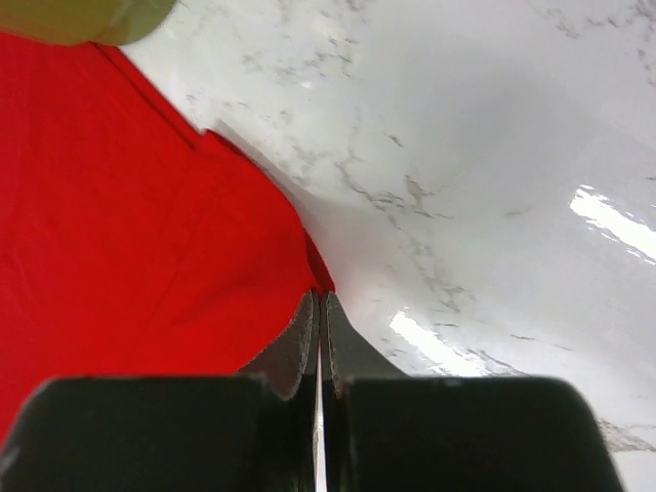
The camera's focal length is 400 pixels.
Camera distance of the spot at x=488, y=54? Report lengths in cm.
14.7 centimeters.

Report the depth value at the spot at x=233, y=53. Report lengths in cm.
19.3 centimeters.

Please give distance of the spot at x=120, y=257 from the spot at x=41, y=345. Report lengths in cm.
12.2 centimeters.

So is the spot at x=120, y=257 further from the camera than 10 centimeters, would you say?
Yes.

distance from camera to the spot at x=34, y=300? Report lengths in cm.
29.3 centimeters.

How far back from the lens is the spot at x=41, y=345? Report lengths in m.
0.298 meters.

